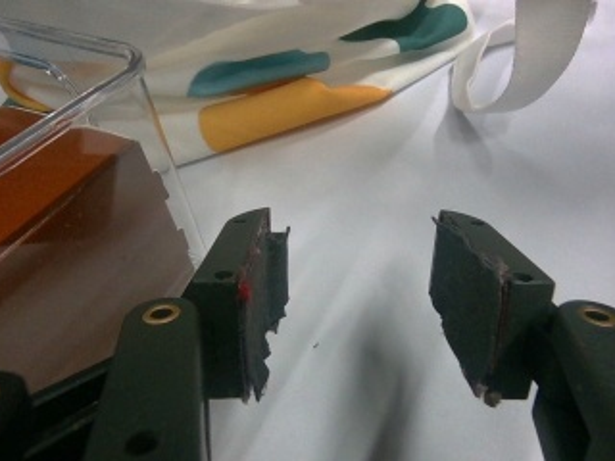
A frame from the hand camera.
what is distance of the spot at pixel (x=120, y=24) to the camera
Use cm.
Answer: about 14.0cm
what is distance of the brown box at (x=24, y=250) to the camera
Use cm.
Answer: about 8.3cm
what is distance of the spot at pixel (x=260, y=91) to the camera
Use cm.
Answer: about 18.3cm
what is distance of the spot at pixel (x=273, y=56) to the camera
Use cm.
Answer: about 17.4cm
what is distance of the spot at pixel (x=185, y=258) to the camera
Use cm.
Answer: about 12.1cm
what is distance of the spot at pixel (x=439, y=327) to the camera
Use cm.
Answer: about 12.9cm
